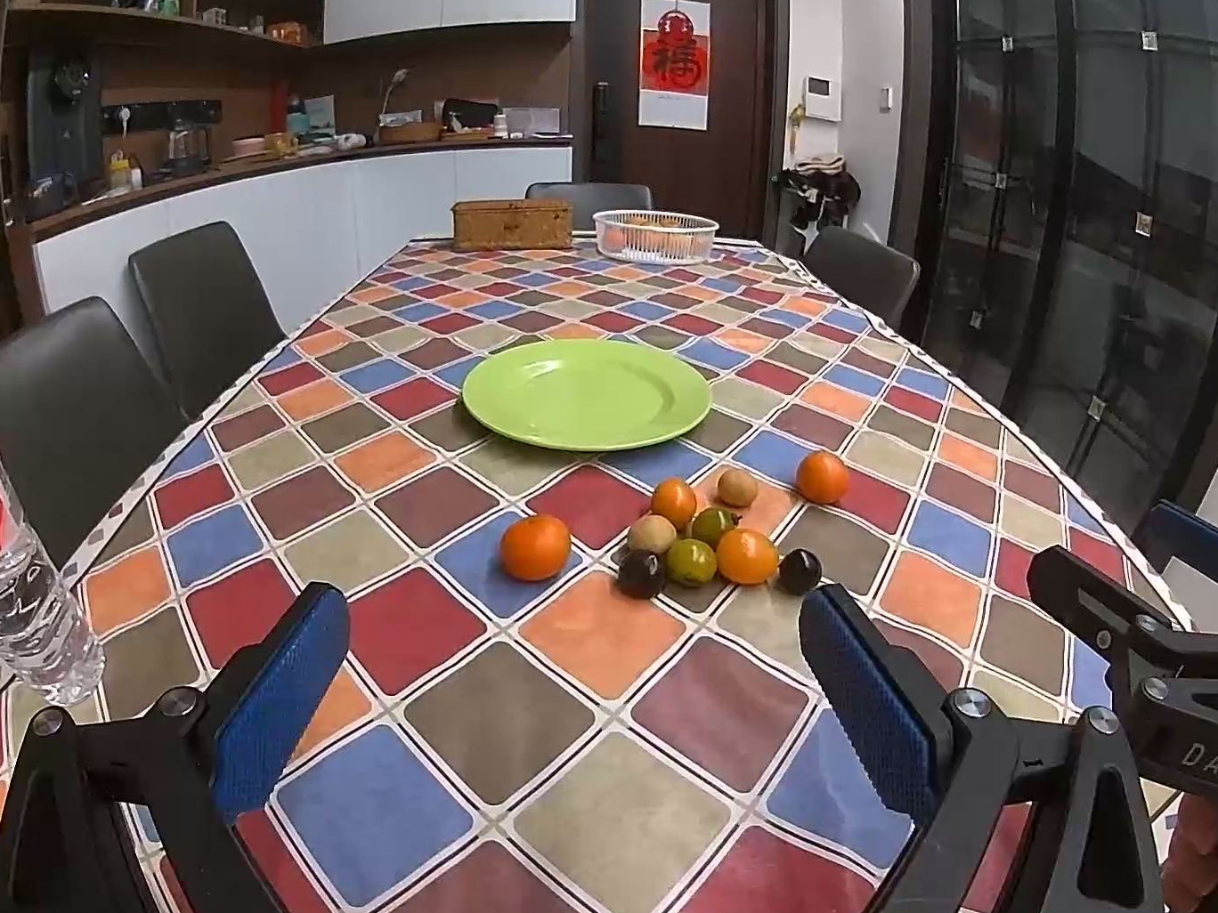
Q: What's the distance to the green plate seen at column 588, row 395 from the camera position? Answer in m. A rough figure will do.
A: 0.50
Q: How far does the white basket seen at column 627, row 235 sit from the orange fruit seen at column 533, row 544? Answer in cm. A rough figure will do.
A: 85
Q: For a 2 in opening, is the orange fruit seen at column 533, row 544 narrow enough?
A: yep
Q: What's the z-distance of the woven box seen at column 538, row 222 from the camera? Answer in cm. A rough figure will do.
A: 109
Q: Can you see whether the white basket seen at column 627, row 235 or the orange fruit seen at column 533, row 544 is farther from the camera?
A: white basket
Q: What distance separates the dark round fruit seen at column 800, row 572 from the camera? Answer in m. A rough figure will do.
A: 0.29
